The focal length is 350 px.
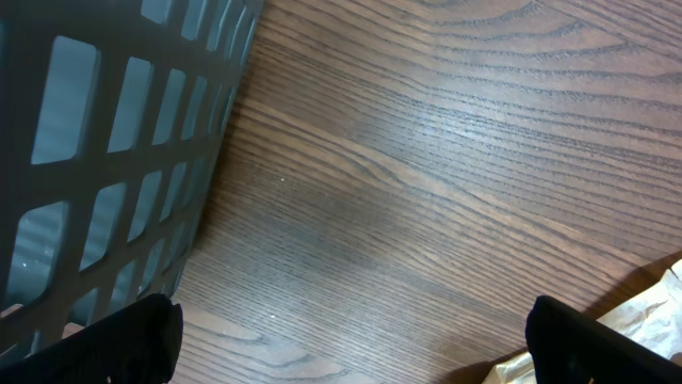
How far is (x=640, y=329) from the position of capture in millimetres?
225

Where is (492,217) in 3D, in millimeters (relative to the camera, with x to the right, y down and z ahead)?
(104, 17, 240)

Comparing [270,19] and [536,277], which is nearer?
[270,19]

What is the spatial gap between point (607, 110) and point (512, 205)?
0.279 feet

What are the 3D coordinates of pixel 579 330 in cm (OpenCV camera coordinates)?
(5.1, 2.9, 7.3)

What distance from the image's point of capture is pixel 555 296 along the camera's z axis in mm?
248

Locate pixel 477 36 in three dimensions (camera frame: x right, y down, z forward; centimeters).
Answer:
(8.6, -9.9, 21.9)

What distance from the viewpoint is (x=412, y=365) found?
265mm

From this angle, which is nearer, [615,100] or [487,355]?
[615,100]

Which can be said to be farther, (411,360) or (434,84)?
(411,360)

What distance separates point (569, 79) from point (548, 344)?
199mm

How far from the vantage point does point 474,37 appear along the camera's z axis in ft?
0.72

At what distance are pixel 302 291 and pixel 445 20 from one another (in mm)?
210

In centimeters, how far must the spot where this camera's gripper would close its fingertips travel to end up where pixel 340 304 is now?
17.0

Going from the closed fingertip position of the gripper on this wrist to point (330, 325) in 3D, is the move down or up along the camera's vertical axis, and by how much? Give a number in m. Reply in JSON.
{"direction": "down", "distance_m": 0.067}

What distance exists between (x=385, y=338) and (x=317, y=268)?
0.07 m

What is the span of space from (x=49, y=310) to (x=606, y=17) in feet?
0.99

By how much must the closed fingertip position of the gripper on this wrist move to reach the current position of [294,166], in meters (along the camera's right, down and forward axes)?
(-0.033, -0.052, 0.145)

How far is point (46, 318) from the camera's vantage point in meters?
0.09

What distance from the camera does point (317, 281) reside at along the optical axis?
25.6 cm

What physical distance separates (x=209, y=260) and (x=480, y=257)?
197mm

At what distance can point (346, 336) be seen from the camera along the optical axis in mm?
263

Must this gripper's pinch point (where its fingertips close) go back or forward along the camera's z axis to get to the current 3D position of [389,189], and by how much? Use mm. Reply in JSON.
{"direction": "forward", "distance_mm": 144}

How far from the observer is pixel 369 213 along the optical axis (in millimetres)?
244

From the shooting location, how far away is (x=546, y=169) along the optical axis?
23.2 cm
